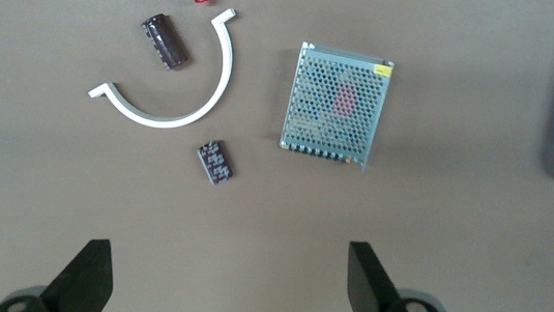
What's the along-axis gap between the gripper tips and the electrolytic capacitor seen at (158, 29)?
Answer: I'd say 30.4 cm.
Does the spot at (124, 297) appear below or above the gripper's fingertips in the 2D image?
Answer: In the 2D image, the spot at (124, 297) is below the gripper's fingertips.
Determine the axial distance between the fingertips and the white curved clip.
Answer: Still 31.8 cm.
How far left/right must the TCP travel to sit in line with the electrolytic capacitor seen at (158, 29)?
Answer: Around 9.9 cm left.
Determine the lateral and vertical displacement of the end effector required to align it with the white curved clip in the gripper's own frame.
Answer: About 16.5 cm left and 6.1 cm up.
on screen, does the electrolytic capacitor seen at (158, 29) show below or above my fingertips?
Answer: The electrolytic capacitor seen at (158, 29) appears above the fingertips in the image.
